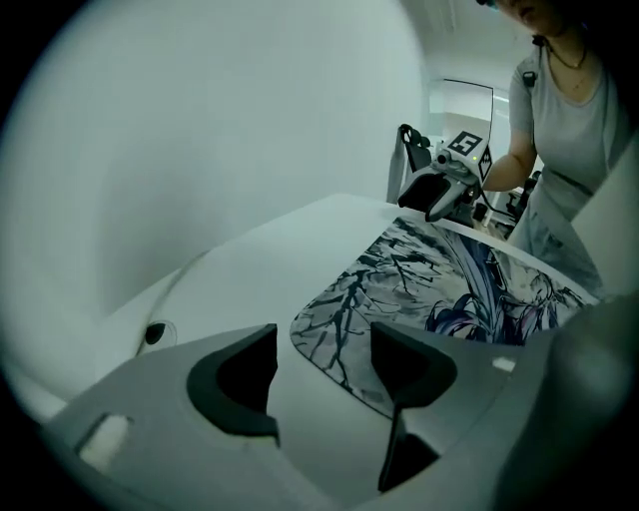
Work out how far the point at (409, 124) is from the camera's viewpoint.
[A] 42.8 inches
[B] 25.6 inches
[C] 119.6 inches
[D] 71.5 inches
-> [A]
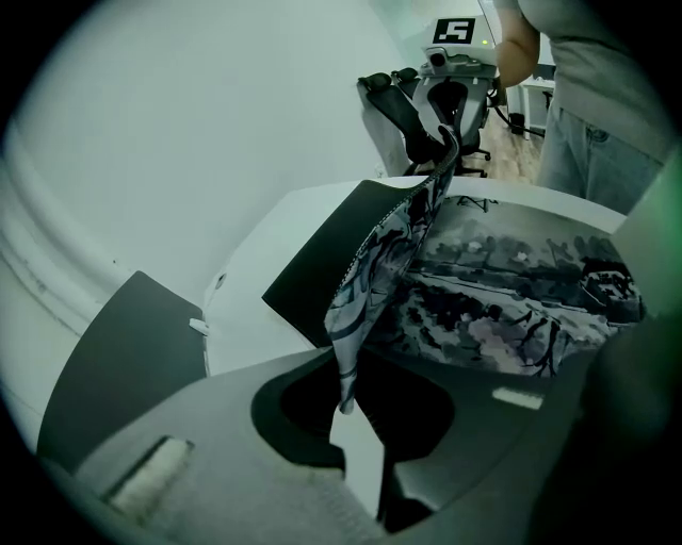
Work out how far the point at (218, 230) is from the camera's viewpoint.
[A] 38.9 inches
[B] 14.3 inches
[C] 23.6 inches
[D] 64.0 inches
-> [C]
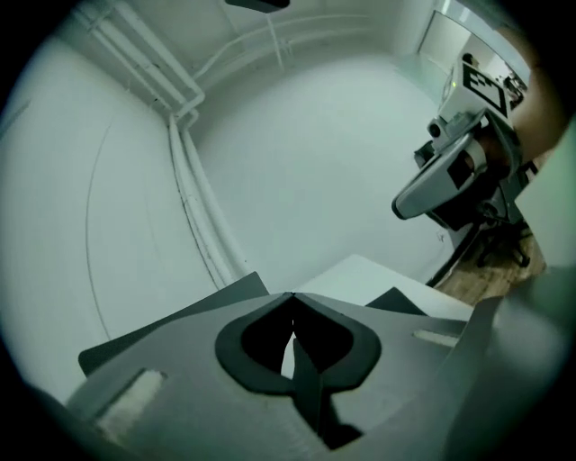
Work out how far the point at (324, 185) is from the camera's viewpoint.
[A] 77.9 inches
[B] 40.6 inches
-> [B]
